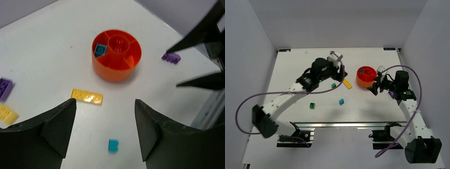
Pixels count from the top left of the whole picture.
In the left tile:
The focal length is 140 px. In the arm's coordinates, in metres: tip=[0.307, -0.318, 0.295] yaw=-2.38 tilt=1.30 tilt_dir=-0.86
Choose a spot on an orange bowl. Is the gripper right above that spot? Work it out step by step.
Orange bowl: at (112, 72)
Where the gripper would land: (93, 129)
Error right in the picture ≈ 0.043 m
Error up in the picture ≈ 0.145 m
Picture right, in the arm's axes = (cos(yaw), sin(yaw)) = (cos(-2.38), sin(-2.38)) = (-0.724, -0.690)
Picture up, in the arm's axes = (-sin(yaw), cos(yaw)) = (0.690, -0.724)
Move = error right × picture right + error up × picture up = 0.043 × (-0.724, -0.690) + 0.145 × (0.690, -0.724) = (0.069, -0.135) m
Target = tip + move = (0.307, -0.318) + (0.069, -0.135) = (0.376, -0.453) m
Length of the move = √(0.069² + (-0.135)²) = 0.152 m
Lined up (within 0.02 m)? 0.152 ≥ 0.02, so no
